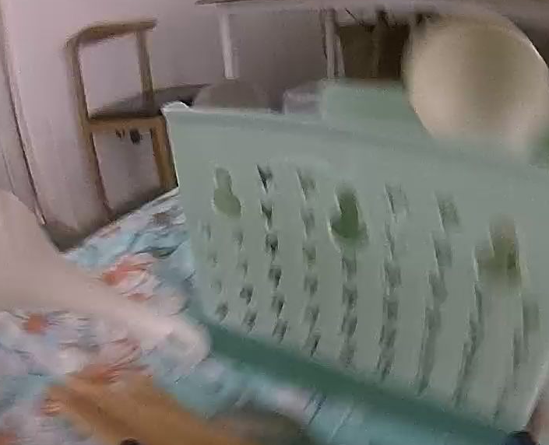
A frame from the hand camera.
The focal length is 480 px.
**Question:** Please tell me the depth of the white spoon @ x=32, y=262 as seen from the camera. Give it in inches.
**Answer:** Around 9 inches

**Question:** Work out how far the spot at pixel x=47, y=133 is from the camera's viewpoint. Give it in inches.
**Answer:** Around 64 inches

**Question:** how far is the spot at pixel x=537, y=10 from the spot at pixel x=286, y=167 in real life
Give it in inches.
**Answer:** Around 35 inches

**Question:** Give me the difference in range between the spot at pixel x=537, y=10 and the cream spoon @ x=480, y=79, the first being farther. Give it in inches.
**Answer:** Around 24 inches

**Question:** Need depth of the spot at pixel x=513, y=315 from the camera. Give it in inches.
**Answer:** Around 6 inches

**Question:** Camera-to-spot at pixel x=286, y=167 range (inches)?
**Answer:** Around 8 inches

